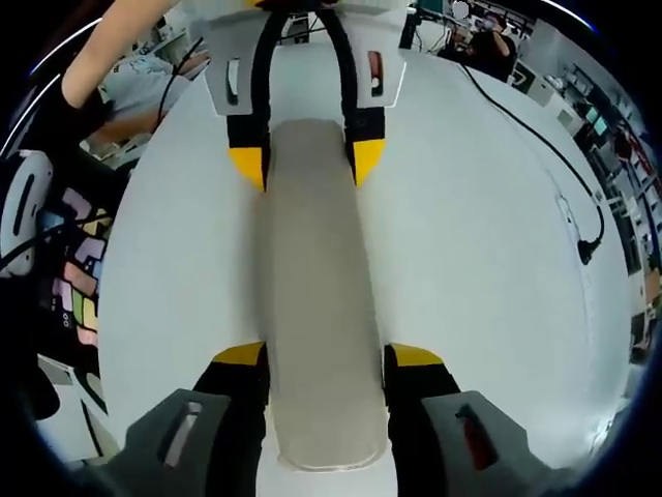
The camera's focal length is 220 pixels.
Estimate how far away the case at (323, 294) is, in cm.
10.7
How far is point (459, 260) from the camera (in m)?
0.142
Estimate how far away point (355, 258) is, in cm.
10.9
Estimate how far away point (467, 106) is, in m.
0.233
